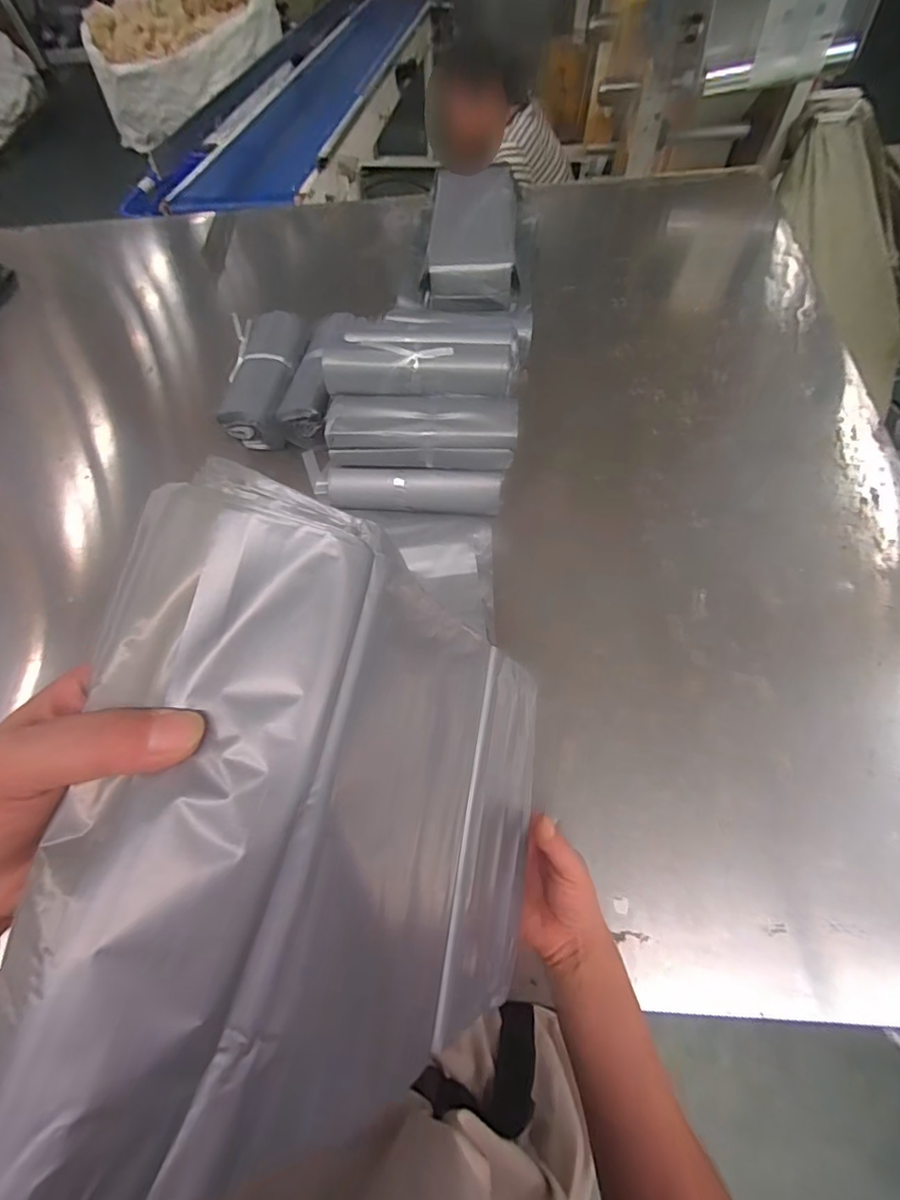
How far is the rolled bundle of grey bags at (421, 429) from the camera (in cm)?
63.9
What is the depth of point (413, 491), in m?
0.65
